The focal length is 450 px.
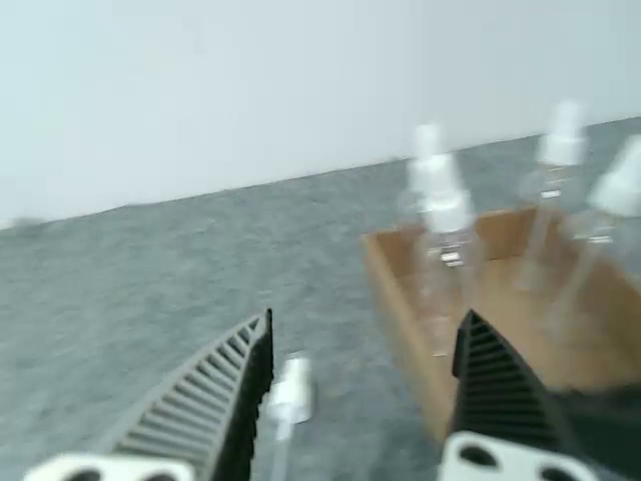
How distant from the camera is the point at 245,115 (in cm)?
52.7

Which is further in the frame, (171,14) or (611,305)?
(171,14)

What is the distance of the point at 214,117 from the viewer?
1.705ft

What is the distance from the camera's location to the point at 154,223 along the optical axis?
19.57 inches

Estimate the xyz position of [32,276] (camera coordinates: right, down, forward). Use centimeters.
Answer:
(-27.9, 3.1, 44.0)

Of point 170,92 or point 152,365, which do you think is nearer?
point 152,365

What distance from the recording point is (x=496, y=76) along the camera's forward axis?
1.876 ft

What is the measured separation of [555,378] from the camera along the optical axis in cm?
31.9

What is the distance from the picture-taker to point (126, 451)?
0.079 m

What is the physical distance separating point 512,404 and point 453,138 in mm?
575

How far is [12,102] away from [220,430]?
0.524 meters

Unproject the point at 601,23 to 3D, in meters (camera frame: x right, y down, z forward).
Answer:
(0.354, -0.277, 0.565)

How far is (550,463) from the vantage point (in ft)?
0.235

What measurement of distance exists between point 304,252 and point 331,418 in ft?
0.620

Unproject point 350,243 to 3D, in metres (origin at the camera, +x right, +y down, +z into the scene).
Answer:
(0.031, -0.001, 0.457)

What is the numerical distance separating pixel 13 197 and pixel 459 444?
0.594m

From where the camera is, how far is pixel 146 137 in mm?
519

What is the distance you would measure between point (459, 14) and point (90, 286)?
481mm

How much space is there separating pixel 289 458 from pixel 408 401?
0.087m

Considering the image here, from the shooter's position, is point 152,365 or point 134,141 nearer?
point 152,365

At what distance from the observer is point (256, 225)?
0.496 meters
